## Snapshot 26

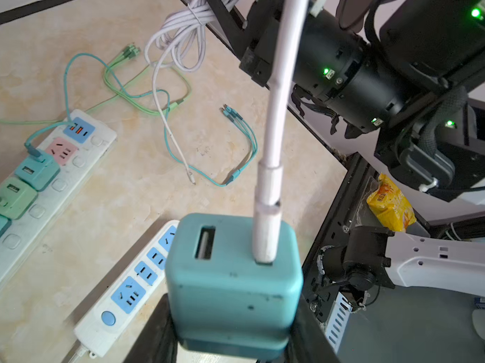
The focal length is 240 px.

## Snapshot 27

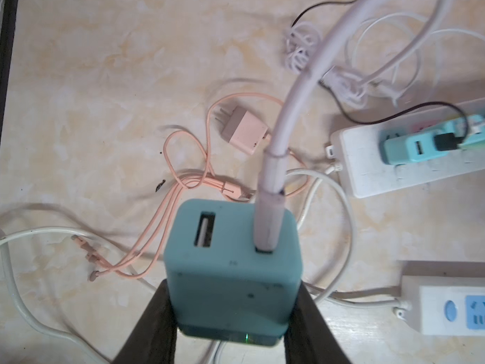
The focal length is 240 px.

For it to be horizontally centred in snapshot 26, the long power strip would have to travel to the right.
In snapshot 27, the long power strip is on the right.
